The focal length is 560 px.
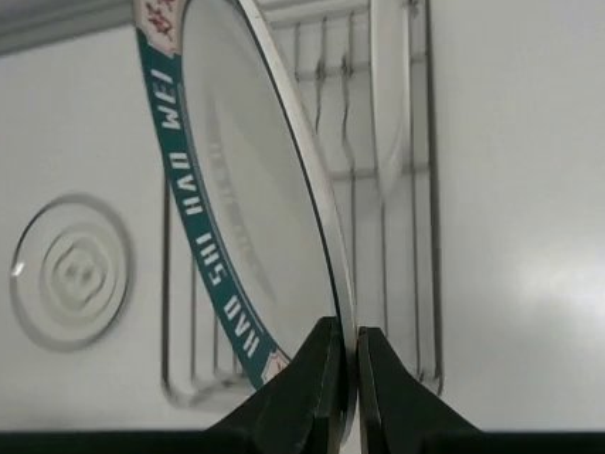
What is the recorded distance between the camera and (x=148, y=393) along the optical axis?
0.627 meters

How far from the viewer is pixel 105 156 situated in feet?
2.290

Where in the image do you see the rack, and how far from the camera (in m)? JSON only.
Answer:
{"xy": [415, 250], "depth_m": 0.523}

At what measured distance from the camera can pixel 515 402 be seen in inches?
18.59

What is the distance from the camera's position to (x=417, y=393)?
9.2 centimetres

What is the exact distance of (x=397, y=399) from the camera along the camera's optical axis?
0.294 feet

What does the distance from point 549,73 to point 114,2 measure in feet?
1.740

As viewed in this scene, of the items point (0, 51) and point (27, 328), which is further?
point (0, 51)

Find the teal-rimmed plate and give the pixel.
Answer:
(234, 192)

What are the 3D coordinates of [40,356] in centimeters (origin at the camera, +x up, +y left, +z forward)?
(-15.8, 31.6, 69.7)

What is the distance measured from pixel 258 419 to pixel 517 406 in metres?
0.455

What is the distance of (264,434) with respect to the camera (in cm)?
7.7

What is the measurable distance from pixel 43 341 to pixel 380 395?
69.4 centimetres

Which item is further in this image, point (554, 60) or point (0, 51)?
point (0, 51)

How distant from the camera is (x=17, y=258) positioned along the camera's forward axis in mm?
733

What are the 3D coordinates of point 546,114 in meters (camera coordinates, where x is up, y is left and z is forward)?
(0.104, -0.224, 0.498)

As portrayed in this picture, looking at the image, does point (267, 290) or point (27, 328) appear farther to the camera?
point (27, 328)

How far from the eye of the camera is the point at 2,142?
2.533ft

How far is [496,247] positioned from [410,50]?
21.7cm
